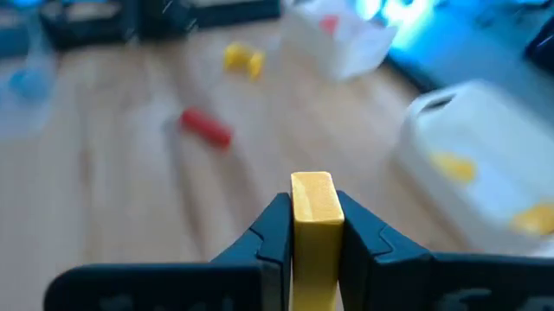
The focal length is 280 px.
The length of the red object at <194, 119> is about 7.9 cm.
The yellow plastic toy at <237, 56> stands 2.9 cm high.
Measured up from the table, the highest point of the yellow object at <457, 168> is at 5.7 cm.
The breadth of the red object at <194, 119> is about 2.9 cm.
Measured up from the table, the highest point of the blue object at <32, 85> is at 6.4 cm.
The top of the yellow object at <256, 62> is 2.9 cm above the table.
